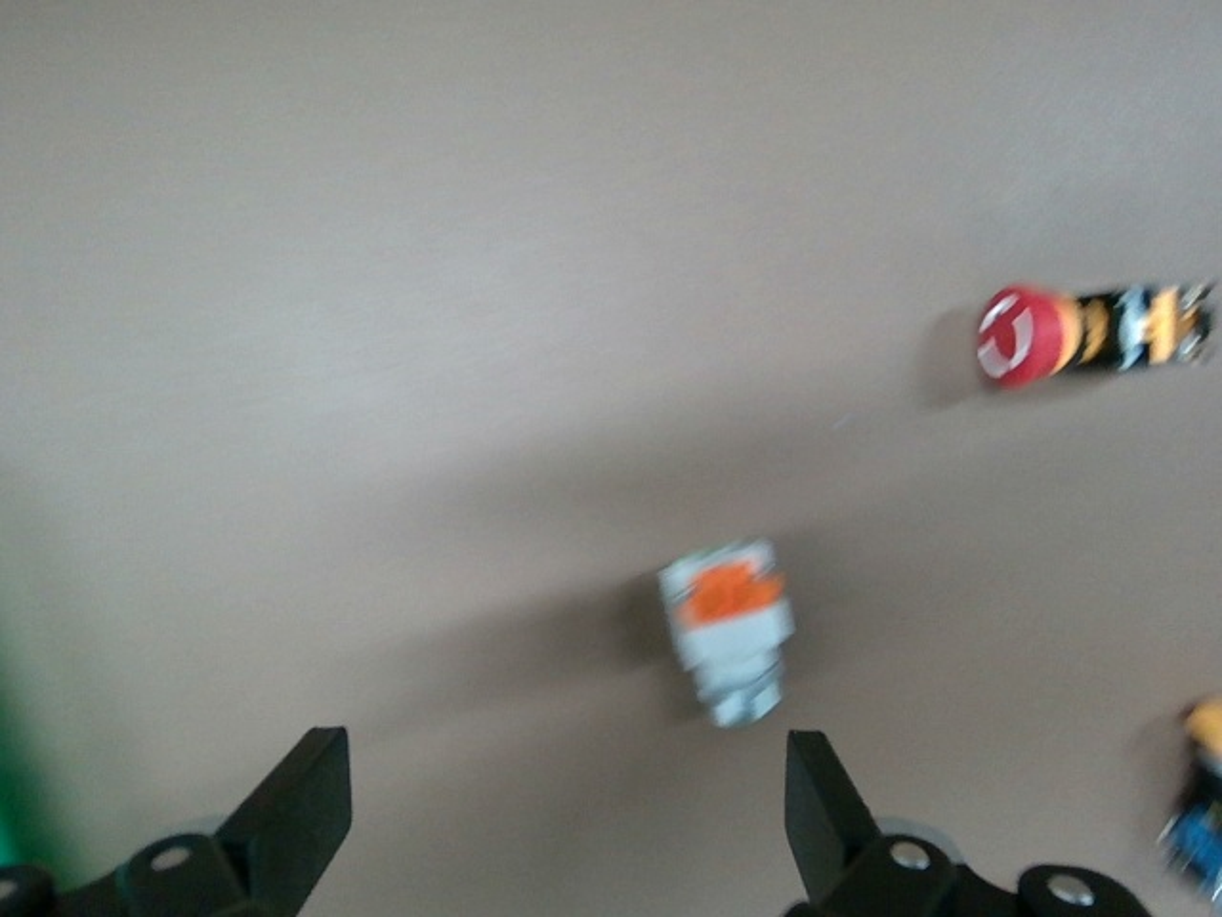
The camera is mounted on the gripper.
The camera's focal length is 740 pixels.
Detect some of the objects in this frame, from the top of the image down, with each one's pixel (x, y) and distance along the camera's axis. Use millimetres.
red capped toy figure: [1026, 335]; 273 mm
white orange toy figure: [728, 610]; 274 mm

